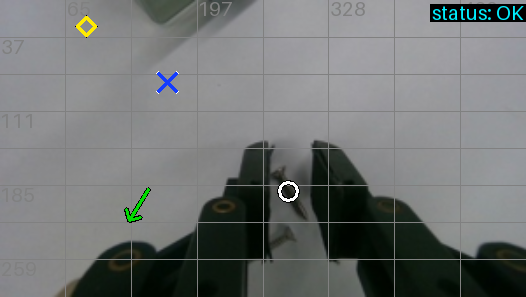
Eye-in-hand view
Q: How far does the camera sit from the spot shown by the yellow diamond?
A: 117 millimeters
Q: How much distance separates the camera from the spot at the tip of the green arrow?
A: 108 millimeters
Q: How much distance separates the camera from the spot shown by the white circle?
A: 112 millimeters
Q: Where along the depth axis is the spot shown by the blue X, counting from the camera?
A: 116 millimeters
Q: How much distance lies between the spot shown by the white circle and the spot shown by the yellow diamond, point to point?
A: 114 millimeters
